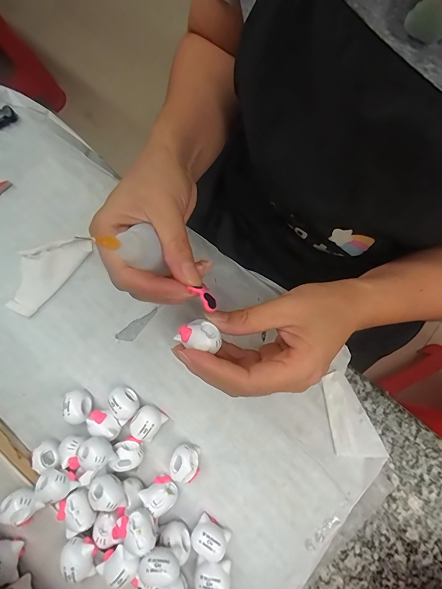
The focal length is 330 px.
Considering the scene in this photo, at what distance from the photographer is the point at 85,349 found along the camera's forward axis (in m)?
0.27

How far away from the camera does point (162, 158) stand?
0.21 meters

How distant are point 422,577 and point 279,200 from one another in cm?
31.1

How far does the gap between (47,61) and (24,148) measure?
48.02 inches

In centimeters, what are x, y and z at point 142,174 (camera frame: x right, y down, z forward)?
(-4.9, -7.4, 20.0)

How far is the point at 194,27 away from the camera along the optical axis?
307 millimetres

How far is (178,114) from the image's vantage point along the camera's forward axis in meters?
0.25

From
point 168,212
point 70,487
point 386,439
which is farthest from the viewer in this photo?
point 386,439

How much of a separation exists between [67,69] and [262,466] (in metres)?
1.59

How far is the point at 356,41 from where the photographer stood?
0.18m

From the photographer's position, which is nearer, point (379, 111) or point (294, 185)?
point (379, 111)

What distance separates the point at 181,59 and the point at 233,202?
0.476 ft

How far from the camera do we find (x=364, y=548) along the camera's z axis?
0.793 feet

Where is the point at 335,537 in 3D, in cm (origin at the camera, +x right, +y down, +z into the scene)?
(8.4, 17.8, 23.9)

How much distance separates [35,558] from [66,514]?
0.152 ft

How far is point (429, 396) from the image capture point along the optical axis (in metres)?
1.07

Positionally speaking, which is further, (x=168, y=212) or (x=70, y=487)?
(x=70, y=487)

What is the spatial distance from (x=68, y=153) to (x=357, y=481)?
378 millimetres

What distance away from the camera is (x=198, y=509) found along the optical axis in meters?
0.24

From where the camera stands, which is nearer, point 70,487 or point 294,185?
point 70,487

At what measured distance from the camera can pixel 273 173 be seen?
276 millimetres

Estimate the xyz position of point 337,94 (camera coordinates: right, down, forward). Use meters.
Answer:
(0.074, -0.126, 0.205)

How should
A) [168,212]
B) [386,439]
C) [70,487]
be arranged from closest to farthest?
[168,212]
[70,487]
[386,439]
